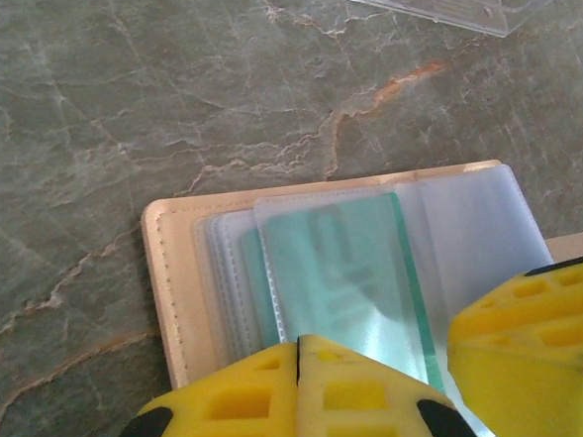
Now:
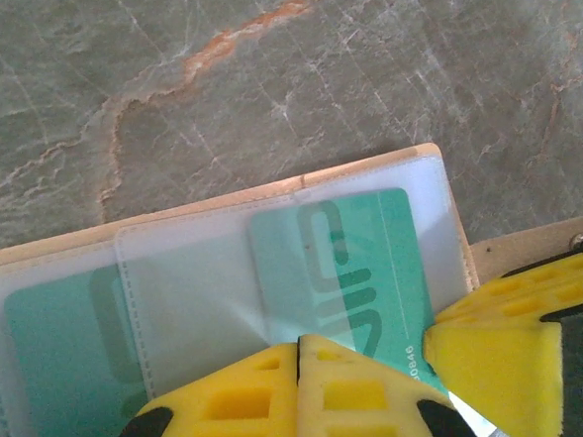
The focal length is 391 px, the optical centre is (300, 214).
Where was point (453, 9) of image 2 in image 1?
[530, 83]
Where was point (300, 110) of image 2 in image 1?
[435, 140]
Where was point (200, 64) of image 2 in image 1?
[382, 97]
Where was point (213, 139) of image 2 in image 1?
[386, 149]
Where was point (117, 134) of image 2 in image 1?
[336, 135]
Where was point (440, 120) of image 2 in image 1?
[519, 165]
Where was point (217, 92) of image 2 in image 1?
[390, 118]
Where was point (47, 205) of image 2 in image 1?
[299, 173]
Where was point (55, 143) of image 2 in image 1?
[305, 134]
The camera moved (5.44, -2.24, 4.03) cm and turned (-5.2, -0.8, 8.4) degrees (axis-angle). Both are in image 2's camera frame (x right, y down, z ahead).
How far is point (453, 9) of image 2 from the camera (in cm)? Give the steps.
Match in image 1: (530, 83)
Lens distortion: small
With the camera's turn undone = (530, 83) rotated by (5.2, 0.8, -8.4) degrees = (521, 6)
Disparity in x = 521 - 453 = 68 px
Pixels from centre = 521 - 300 = 221 px
Depth = (focal length × move right - pixels from centre × move ahead) / disparity = (391 × 5.44 - 221 × 4.03) / 68 = (2127.04 - 890.63) / 68 = 1236.41 / 68 = 18.2 cm
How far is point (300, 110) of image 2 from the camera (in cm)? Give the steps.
Match in image 1: (435, 140)
Lens distortion: small
With the camera's turn undone = (435, 140) rotated by (5.2, 0.8, -8.4) degrees = (429, 82)
Disparity in x = 429 - 300 = 129 px
Pixels from centre = 429 - 300 = 129 px
Depth = (focal length × move right - pixels from centre × move ahead) / disparity = (391 × 5.44 - 129 × 4.03) / 129 = (2127.04 - 519.87) / 129 = 1607.17 / 129 = 12.5 cm
